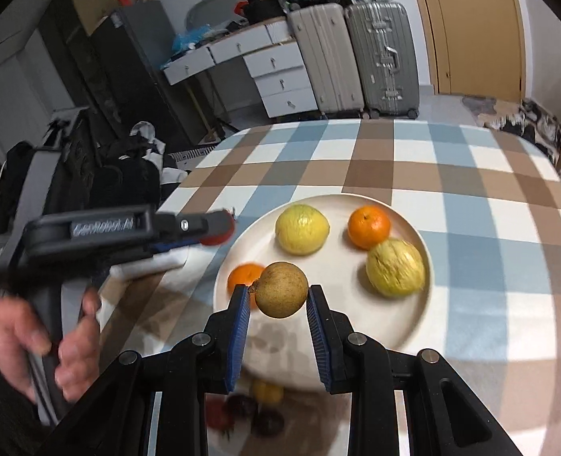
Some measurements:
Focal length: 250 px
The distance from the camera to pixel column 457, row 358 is one hundred thirty-seven millimetres.
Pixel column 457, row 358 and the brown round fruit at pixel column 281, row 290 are one hundred fifty-nine millimetres apart.
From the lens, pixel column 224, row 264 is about two hundred forty-six millimetres away.
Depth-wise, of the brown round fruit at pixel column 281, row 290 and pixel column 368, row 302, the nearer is the brown round fruit at pixel column 281, row 290.
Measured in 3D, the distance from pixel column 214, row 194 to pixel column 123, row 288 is two hundred sixteen millimetres.
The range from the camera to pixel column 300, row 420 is one hundred forty-seven millimetres.
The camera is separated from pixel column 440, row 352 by one hundred forty-seven millimetres.
